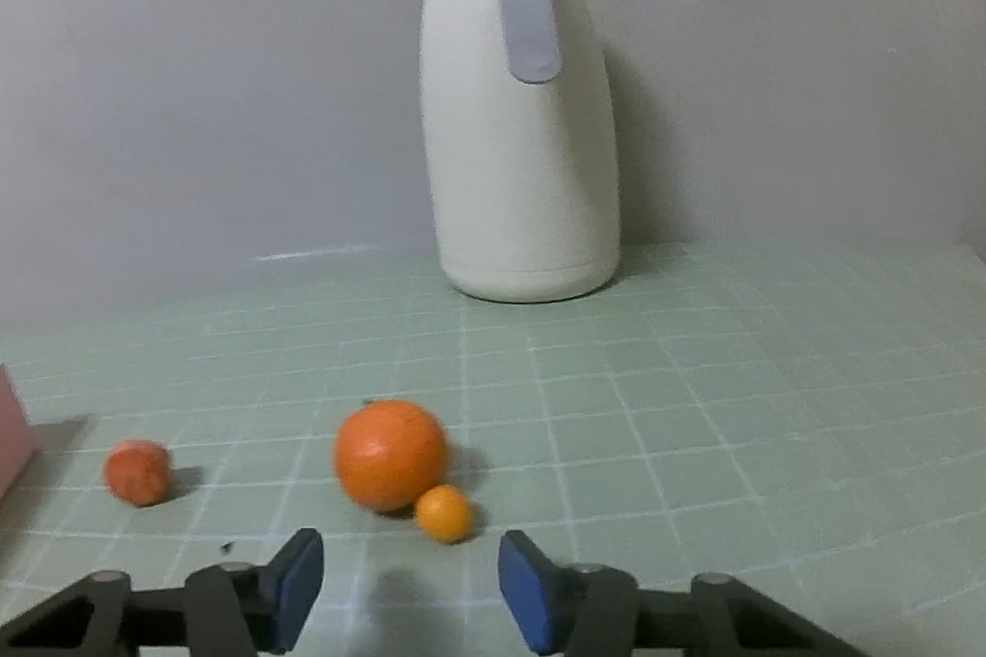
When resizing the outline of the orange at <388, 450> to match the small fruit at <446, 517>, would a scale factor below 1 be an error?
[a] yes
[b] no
b
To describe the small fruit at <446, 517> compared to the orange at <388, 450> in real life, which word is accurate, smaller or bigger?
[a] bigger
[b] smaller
b
